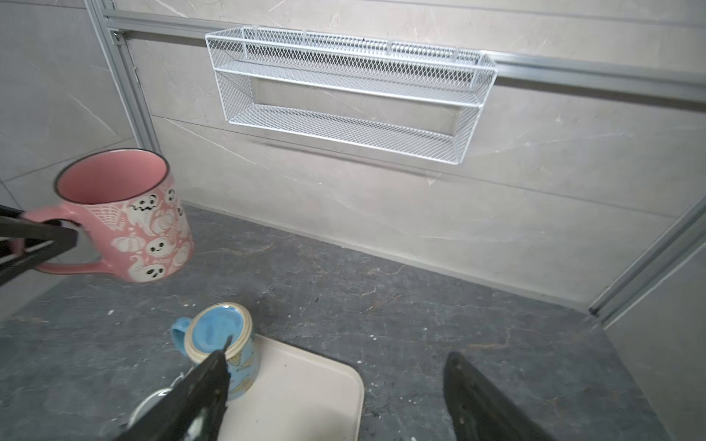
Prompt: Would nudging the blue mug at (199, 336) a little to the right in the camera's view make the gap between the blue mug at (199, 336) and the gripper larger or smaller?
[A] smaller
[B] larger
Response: [A] smaller

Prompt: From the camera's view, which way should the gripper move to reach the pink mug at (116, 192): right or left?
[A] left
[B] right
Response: [A] left

